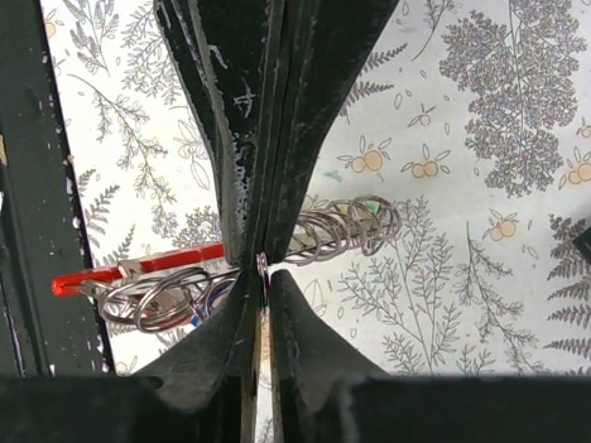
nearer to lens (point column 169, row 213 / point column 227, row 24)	point column 227, row 24
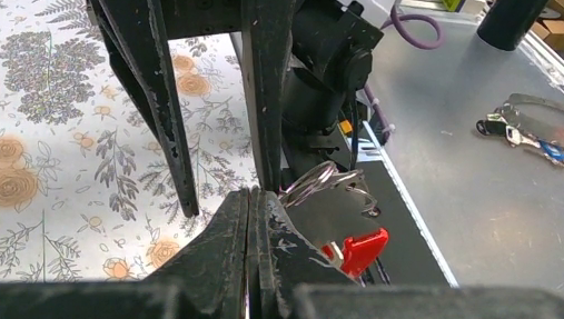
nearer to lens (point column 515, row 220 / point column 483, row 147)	point column 515, row 220
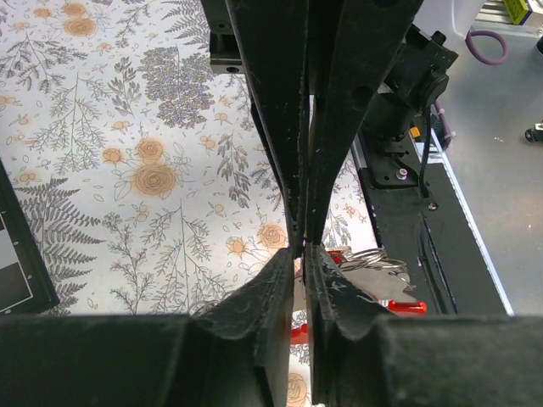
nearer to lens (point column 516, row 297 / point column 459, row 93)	point column 516, row 297
